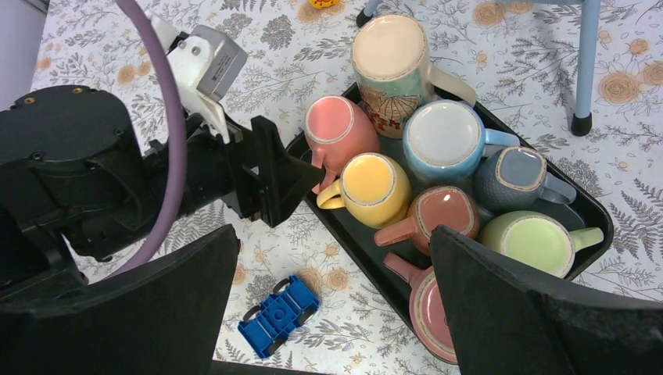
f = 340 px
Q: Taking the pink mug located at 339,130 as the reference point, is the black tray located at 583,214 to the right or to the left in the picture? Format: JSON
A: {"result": "right"}
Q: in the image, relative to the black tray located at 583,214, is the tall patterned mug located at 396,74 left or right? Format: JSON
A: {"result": "left"}
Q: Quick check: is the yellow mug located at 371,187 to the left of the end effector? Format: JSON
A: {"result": false}
